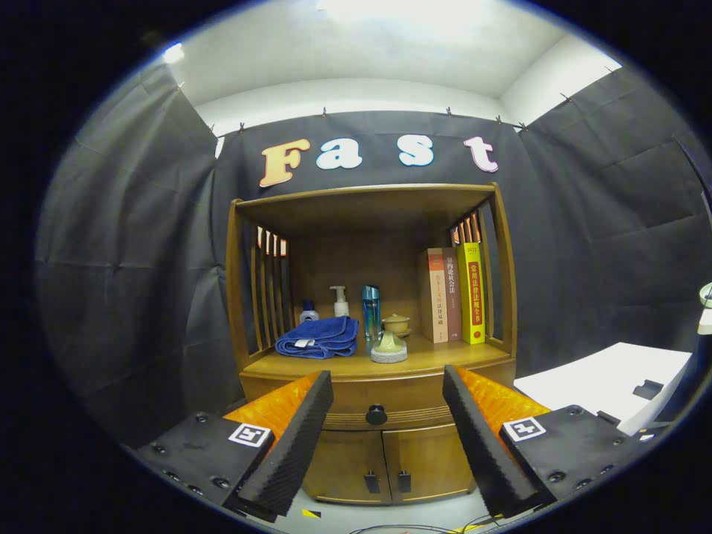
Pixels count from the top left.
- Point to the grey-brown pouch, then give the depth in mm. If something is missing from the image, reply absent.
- absent
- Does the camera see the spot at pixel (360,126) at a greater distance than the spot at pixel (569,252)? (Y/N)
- Y.
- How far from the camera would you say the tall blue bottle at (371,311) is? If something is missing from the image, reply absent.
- Approx. 735 mm.
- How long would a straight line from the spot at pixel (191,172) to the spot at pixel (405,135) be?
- Approx. 1292 mm.
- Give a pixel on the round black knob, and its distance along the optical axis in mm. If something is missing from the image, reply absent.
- (377,414), 355 mm
